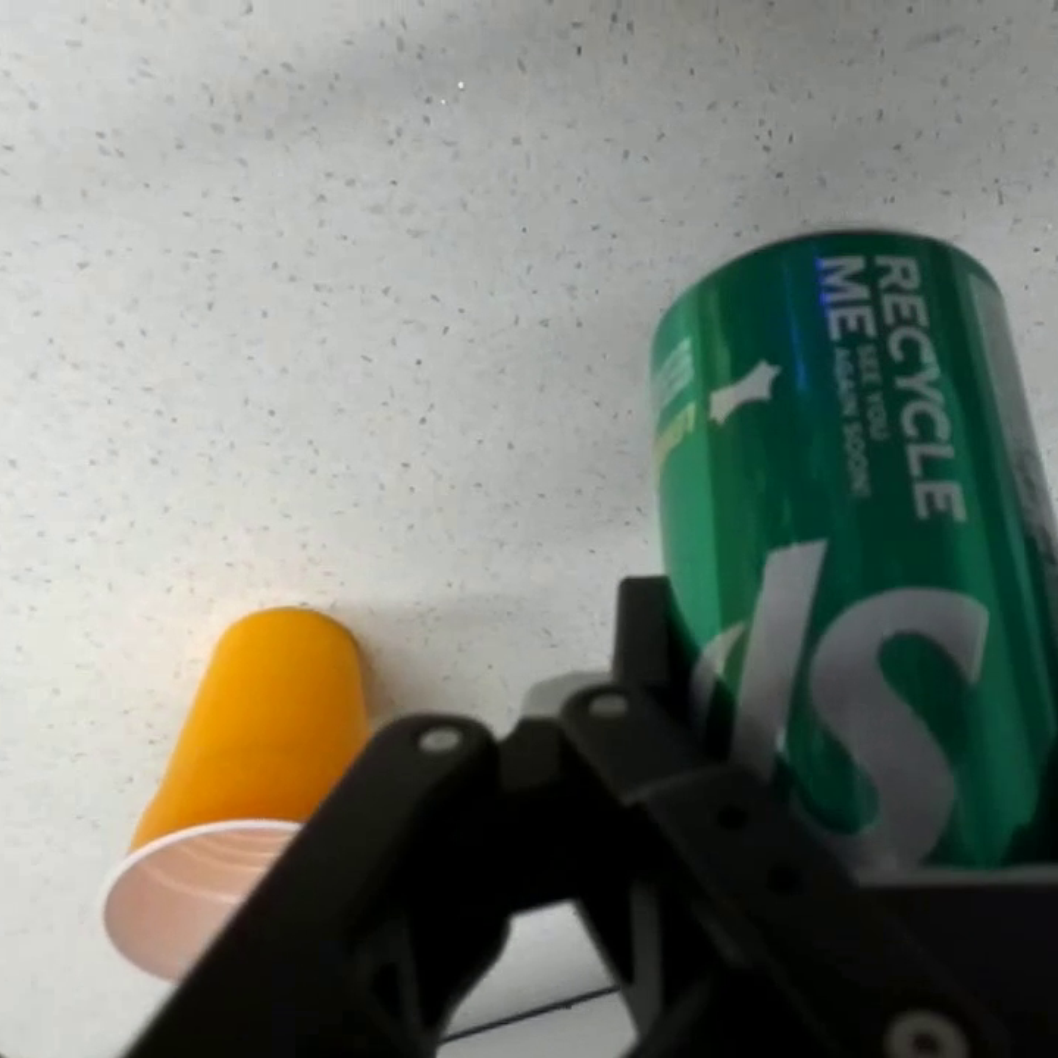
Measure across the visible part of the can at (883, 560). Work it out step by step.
True span ≈ 5.2 cm
Edge pixels: (674, 607), (1056, 522)
Span in pixels = sqrt((1056 - 674)^2 + (607 - 522)^2) = 391 px
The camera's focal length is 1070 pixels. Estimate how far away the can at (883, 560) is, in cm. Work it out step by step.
Distance = focal length * true span / span in pixels = 1070 * 5.2 / 391 = 14.2 cm
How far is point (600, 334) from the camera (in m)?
0.378
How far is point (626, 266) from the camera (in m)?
0.365
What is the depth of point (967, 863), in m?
0.116
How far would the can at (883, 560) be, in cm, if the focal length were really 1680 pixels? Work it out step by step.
Distance = focal length * true span / span in pixels = 1680 * 5.2 / 391 = 22.3 cm
